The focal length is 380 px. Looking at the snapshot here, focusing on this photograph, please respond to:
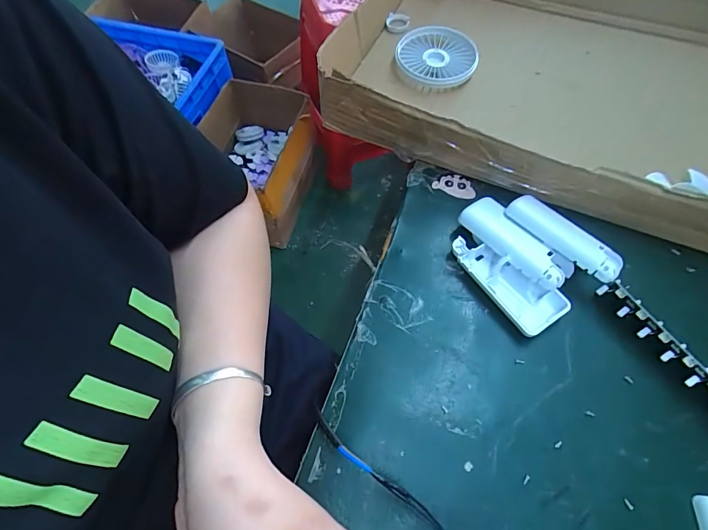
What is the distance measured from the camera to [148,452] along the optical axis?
0.219 m

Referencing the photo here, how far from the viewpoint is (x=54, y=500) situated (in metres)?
0.180

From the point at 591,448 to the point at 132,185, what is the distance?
0.337m

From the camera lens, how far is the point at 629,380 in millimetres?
275

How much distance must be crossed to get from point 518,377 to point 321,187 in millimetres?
1005

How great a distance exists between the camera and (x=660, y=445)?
0.845 feet

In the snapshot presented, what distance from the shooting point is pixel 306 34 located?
0.993 m

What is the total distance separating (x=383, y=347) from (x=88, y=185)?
214 mm

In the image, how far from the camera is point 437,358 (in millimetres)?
291

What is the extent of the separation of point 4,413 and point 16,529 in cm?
5.8

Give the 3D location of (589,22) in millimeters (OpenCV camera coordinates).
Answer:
(265, -273, 431)

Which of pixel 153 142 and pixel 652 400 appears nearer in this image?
pixel 153 142

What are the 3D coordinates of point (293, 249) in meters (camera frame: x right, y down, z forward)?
(-0.187, -0.047, 1.179)

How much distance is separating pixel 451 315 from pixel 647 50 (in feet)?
1.291

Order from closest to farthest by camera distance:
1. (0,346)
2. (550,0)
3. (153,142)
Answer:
(0,346), (153,142), (550,0)

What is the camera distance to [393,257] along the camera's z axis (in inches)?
12.87

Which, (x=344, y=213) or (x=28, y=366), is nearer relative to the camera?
(x=28, y=366)

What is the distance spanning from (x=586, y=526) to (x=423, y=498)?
0.102 meters

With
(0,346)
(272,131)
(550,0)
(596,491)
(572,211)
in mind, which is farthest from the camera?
(272,131)

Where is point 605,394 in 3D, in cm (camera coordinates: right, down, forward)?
(17.9, 9.2, 27.2)

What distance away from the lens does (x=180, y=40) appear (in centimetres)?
102.9

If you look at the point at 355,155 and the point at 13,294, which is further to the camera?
the point at 355,155

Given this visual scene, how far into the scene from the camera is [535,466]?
25.3 centimetres
